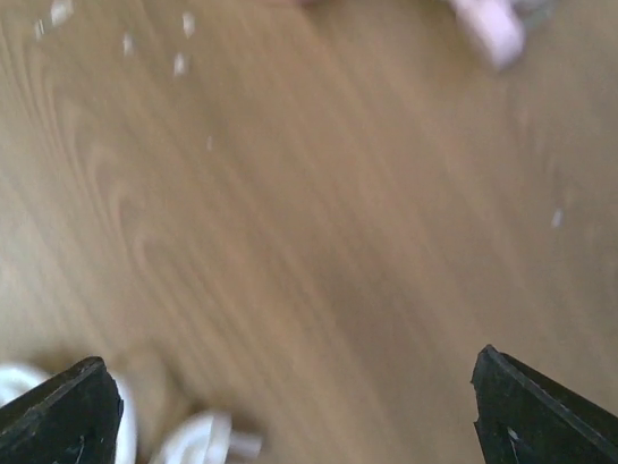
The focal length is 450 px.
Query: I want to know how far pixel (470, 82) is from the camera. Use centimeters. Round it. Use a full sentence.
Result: Looking through the camera, pixel (470, 82) is about 25 cm away.
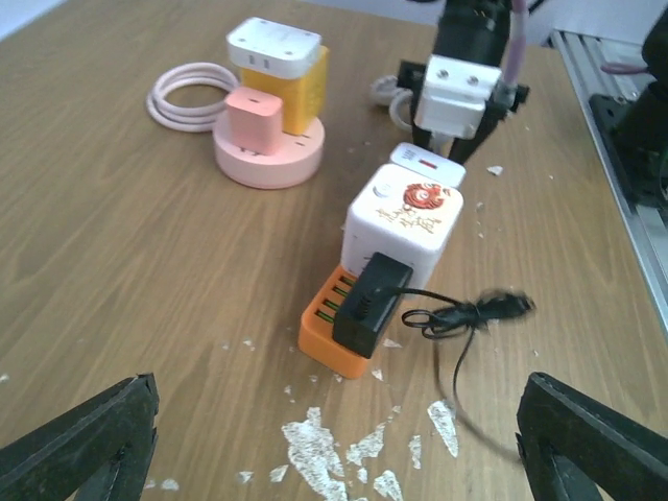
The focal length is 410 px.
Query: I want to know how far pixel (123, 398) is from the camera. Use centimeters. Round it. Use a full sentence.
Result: Looking through the camera, pixel (123, 398) is about 8 cm away.
